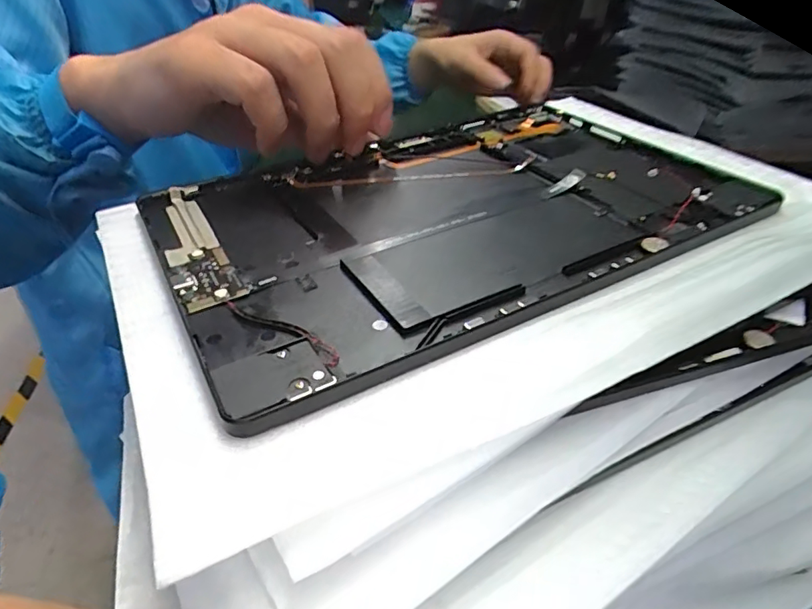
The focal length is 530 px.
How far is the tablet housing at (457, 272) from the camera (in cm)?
22.1
